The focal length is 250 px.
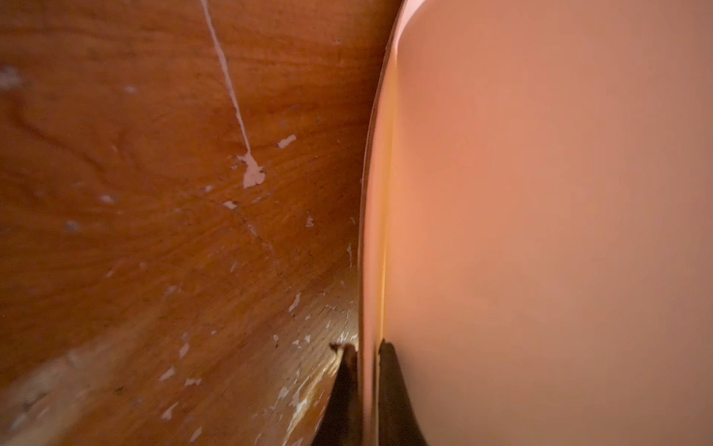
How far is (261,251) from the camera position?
0.376ft

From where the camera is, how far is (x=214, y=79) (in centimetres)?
8.1

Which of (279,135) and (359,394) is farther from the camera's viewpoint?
(279,135)

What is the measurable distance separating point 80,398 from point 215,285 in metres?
0.043

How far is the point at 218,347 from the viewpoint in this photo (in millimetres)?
107

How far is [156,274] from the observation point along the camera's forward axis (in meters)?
0.081

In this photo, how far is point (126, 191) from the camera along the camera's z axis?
6.9cm

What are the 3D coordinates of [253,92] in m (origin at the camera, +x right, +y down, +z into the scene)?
(-0.039, -0.043, 0.093)

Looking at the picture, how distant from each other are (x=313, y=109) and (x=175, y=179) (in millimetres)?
66

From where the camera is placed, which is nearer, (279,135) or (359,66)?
(279,135)

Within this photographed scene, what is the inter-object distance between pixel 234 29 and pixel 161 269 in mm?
77

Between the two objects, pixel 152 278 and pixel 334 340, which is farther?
pixel 334 340

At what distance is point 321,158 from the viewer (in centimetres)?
13.3

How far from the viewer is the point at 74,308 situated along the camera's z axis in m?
0.066

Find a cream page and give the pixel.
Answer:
[540, 231]

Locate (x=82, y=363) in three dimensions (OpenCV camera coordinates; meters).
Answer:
(-0.078, 0.039, 0.070)

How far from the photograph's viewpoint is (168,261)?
0.082 m

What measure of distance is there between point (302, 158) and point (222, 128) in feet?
0.132
